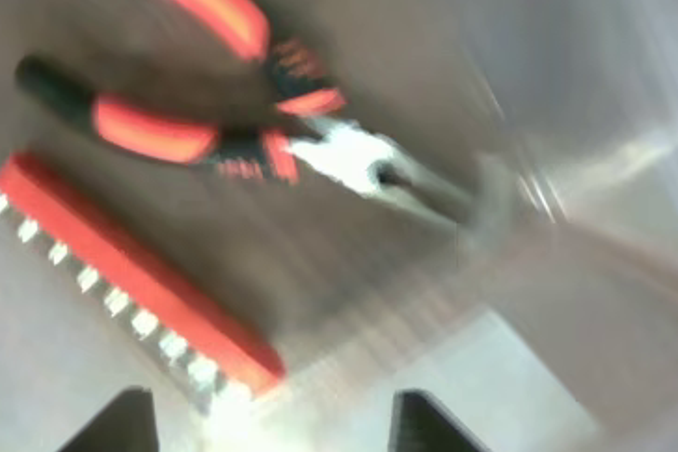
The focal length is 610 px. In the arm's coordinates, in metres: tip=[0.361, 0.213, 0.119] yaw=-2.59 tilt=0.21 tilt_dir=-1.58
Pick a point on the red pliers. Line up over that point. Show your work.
Red pliers: at (354, 155)
Where the gripper would land: (234, 203)
Error right in the image ≈ 0.043 m
Error up in the image ≈ 0.020 m
Image right, in the arm's axes = (cos(yaw), sin(yaw)) = (cos(-2.59), sin(-2.59)) = (-0.852, -0.524)
Image up, in the arm's axes = (-sin(yaw), cos(yaw)) = (0.524, -0.852)
Move = error right × image right + error up × image up = 0.043 × (-0.852, -0.524) + 0.020 × (0.524, -0.852) = (-0.026, -0.040) m
Goal = tip + move = (0.361, 0.213) + (-0.026, -0.040) = (0.335, 0.173) m
Length of the move = √((-0.026)² + (-0.040)²) = 0.048 m
Lined up before moving (within 0.02 m)? 0.048 ≥ 0.02, so no
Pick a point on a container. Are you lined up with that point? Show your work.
Container: at (615, 330)
Where the gripper would land: (234, 203)
Error right in the image ≈ 0.158 m
Error up in the image ≈ -0.058 m
Image right, in the arm's axes = (cos(yaw), sin(yaw)) = (cos(-2.59), sin(-2.59)) = (-0.852, -0.524)
Image up, in the arm's axes = (-sin(yaw), cos(yaw)) = (0.524, -0.852)
Move = error right × image right + error up × image up = 0.158 × (-0.852, -0.524) + (-0.058) × (0.524, -0.852) = (-0.165, -0.033) m
Goal = tip + move = (0.361, 0.213) + (-0.165, -0.033) = (0.196, 0.180) m
Length of the move = √((-0.165)² + (-0.033)²) = 0.168 m
Lined up (within 0.02 m)? 0.168 ≥ 0.02, so no
